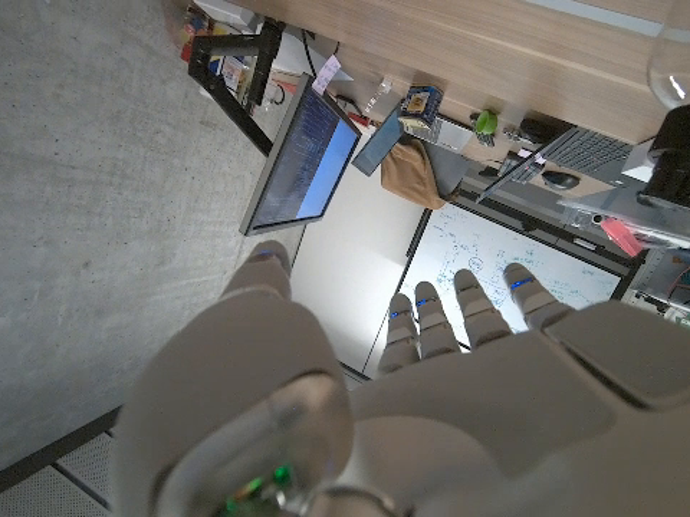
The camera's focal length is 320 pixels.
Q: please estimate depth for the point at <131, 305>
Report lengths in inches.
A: 55.6 in
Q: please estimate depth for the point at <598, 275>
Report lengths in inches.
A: 69.4 in
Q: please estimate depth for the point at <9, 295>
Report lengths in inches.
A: 39.5 in
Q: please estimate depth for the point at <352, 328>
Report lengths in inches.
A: 99.6 in
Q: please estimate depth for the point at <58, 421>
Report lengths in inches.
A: 51.3 in
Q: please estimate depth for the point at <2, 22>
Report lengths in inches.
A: 31.1 in
